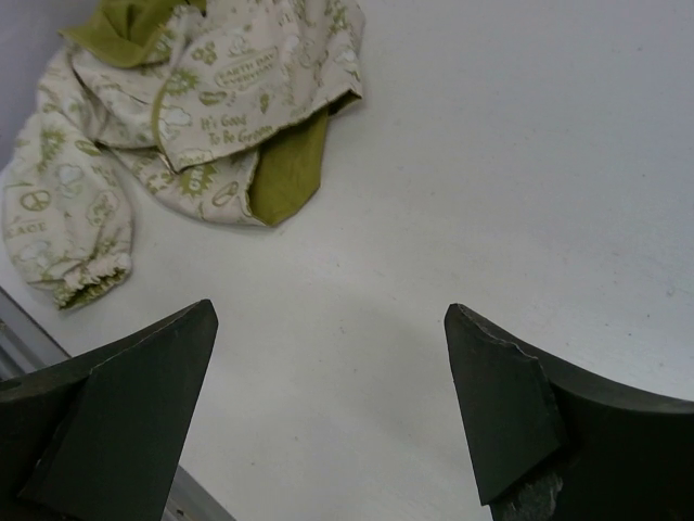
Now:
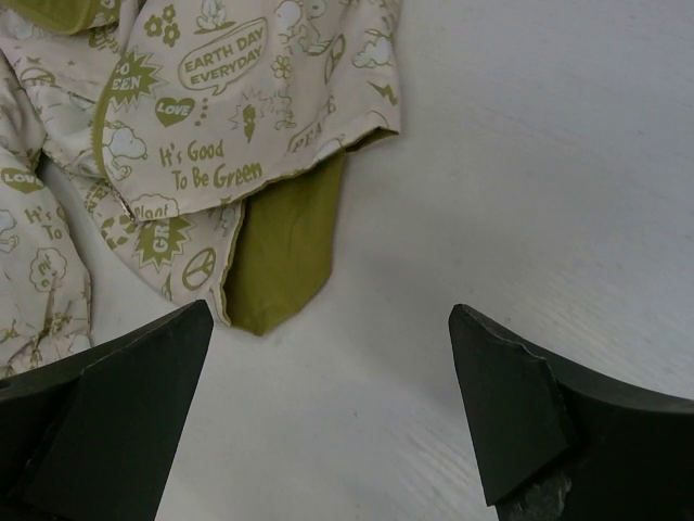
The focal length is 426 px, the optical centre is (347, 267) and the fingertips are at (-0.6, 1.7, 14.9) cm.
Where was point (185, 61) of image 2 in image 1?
[220, 72]
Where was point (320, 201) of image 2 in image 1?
[313, 142]
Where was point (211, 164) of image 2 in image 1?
[237, 128]
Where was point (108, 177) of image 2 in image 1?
[160, 140]
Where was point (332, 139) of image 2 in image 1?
[321, 99]
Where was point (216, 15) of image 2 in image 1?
[243, 46]
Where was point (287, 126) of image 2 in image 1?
[290, 104]
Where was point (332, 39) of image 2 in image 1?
[318, 57]
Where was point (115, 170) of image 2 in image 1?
[166, 134]
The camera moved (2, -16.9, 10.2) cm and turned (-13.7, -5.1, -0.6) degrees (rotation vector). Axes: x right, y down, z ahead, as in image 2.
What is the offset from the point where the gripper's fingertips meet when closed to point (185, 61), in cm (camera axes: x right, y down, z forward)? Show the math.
Same point in image 1: (220, 72)
Lens distortion: small
Without the rotation = (220, 72) rotated by (13.7, 5.1, 0.6) degrees = (247, -64)
Parallax in y = -64 - 61 = -125 px
Pixels from centre = -64 - 267 = -331 px
Depth = (focal length * move down - pixels from centre * move ahead) / parallax = (426 * (-16.9) - (-331) * 10.2) / (-125) = (-7199.4 - (-3376.2)) / (-125) = -3823.2 / (-125) = 30.6 cm
Right of the camera = (x - centre x) * depth / focal length = (185 - 347) * 30.6 / 426 = -11.6 cm
Down from the camera = (y - centre y) * depth / focal length = (61 - 267) * 30.6 / 426 = -14.8 cm
From the fingertips = (right, down, depth) - fingertips = (-11.6, -14.8, 30.6) - (-0.6, 1.7, 14.9) = (-11.0, -16.5, 15.7) cm
Is that point where the fingertips would close? no
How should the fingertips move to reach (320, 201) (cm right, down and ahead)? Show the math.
Same point in image 1: (313, 142)
Lens distortion: small
Without the rotation = (313, 142) rotated by (13.7, 5.1, 0.6) degrees = (352, 21)
Parallax in y = 21 - 201 = -180 px
Pixels from centre = 21 - 267 = -246 px
Depth = (focal length * move down - pixels from centre * move ahead) / parallax = (426 * (-16.9) - (-246) * 10.2) / (-180) = (-7199.4 - (-2509.2)) / (-180) = -4690.2 / (-180) = 26.1 cm
Right of the camera = (x - centre x) * depth / focal length = (320 - 347) * 26.1 / 426 = -1.7 cm
Down from the camera = (y - centre y) * depth / focal length = (201 - 267) * 26.1 / 426 = -4.0 cm
From the fingertips = (right, down, depth) - fingertips = (-1.7, -4.0, 26.1) - (-0.6, 1.7, 14.9) = (-1.1, -5.7, 11.2) cm
Is that point where the fingertips would close? no
